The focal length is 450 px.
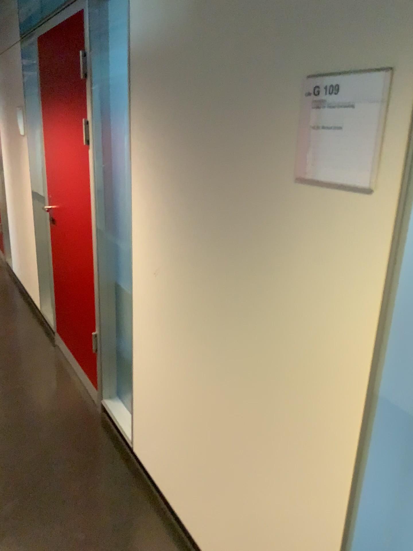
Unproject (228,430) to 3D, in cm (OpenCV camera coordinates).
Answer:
(7, 51, 144)

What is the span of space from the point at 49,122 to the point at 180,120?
70.6 inches

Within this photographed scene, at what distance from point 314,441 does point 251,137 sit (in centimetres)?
77

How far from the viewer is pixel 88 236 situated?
8.09ft

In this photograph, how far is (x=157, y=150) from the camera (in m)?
1.64

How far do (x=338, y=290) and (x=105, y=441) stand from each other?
1852mm

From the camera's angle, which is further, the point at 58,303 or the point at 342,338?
the point at 58,303

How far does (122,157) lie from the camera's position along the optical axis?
7.23 feet

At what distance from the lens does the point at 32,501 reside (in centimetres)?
198

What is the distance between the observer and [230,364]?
138 cm

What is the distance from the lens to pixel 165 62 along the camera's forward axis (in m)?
1.51

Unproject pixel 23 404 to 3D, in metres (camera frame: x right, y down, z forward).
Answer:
(-1.07, 0.79, 2.67)

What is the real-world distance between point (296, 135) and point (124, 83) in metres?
1.30

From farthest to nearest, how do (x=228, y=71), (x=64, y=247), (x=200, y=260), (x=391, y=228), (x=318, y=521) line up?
1. (x=64, y=247)
2. (x=200, y=260)
3. (x=228, y=71)
4. (x=318, y=521)
5. (x=391, y=228)

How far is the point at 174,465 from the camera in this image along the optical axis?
72.7 inches

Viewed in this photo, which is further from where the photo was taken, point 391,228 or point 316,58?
point 316,58

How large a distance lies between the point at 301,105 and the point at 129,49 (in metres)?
1.00

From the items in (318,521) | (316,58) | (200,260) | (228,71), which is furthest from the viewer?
(200,260)

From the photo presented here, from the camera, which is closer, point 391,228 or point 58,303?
point 391,228

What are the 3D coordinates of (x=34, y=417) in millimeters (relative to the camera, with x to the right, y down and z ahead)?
(-966, 835, 2559)

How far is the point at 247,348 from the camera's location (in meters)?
1.29

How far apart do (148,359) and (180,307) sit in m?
0.44

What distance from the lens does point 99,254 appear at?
8.02 ft
